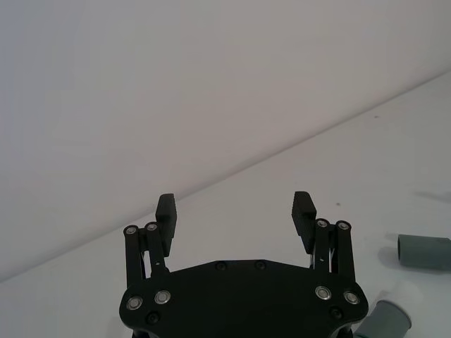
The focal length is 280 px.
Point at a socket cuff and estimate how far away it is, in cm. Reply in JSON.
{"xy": [423, 251], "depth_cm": 22.5}
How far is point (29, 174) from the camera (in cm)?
25.9
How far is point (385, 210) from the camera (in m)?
0.301
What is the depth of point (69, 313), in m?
0.230
